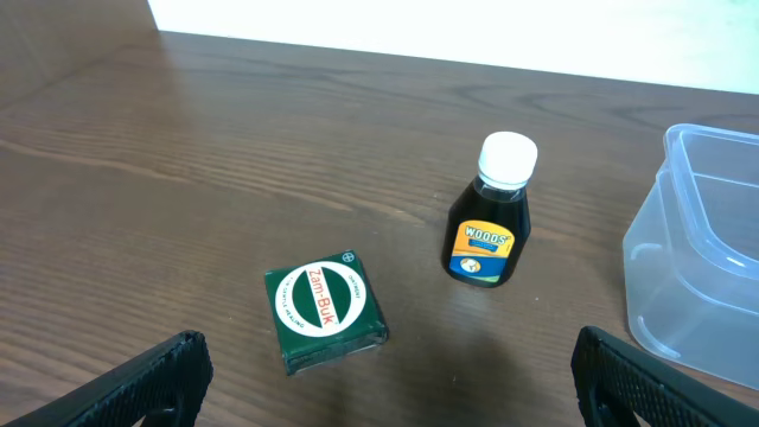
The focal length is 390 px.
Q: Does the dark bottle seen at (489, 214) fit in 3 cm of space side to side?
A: no
